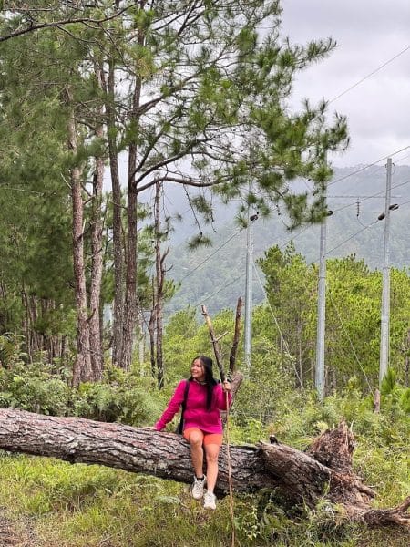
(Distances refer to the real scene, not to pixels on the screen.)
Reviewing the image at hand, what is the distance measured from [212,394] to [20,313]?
56.7 ft

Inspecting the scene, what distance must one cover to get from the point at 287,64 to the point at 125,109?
290 centimetres

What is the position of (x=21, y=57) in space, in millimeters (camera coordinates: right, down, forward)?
(-2910, -3415, 9141)

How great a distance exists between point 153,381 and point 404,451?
419 centimetres

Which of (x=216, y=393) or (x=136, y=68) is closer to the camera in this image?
(x=216, y=393)

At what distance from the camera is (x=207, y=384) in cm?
523

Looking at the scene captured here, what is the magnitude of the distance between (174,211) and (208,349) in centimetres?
2463

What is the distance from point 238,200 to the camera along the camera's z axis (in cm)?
1009

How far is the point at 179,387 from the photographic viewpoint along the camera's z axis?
5.25 m

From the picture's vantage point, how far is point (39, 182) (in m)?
14.9

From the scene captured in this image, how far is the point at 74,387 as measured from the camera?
381 inches

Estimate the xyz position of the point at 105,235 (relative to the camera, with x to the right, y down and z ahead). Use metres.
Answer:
(-3.22, -1.22, 18.62)

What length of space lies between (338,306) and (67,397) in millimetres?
23994

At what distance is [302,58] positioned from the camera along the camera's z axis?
970 cm

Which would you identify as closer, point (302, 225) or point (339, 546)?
point (339, 546)

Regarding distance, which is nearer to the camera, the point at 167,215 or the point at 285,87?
the point at 285,87

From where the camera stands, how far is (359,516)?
4.61 m

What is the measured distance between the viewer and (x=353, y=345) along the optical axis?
1141 inches

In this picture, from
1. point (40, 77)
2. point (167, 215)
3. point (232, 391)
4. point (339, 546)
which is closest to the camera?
point (339, 546)

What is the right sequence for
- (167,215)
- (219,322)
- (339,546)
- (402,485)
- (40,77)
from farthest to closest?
(219,322), (167,215), (40,77), (402,485), (339,546)

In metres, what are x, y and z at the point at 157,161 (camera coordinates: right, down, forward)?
(-0.87, -2.04, 10.52)

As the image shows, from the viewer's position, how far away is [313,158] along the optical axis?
359 inches

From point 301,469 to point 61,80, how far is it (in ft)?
24.3
